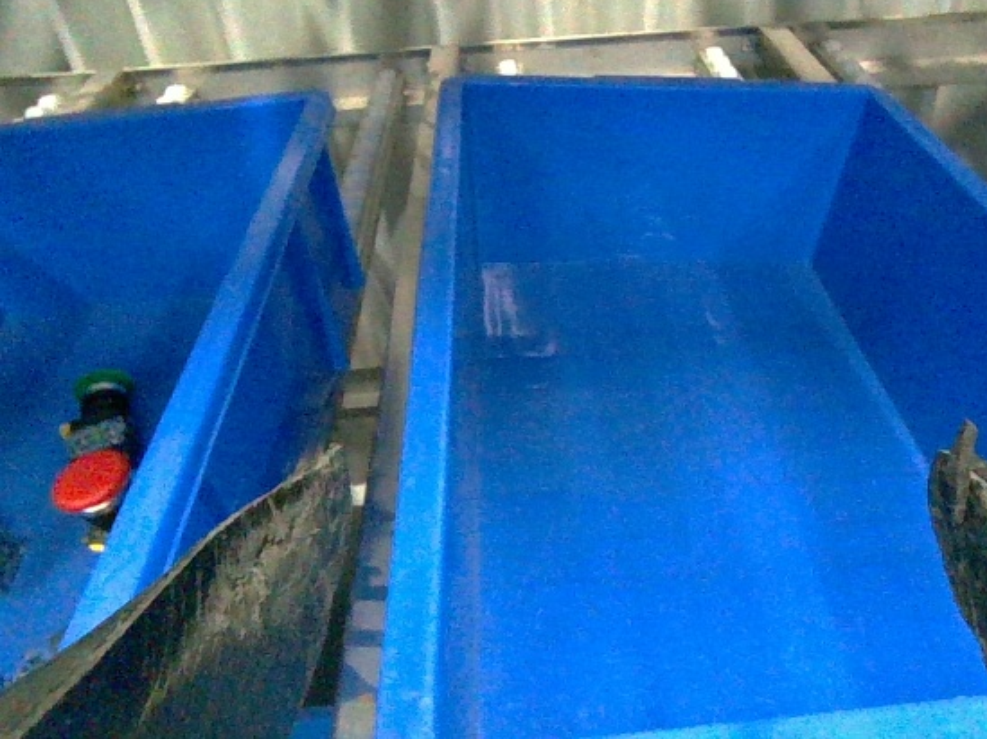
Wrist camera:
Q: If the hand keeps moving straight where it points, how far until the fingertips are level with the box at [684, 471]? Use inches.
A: 11.6 in
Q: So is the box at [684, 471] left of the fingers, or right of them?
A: right
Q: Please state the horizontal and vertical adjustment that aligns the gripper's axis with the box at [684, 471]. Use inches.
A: right 2.5 in, down 10.5 in
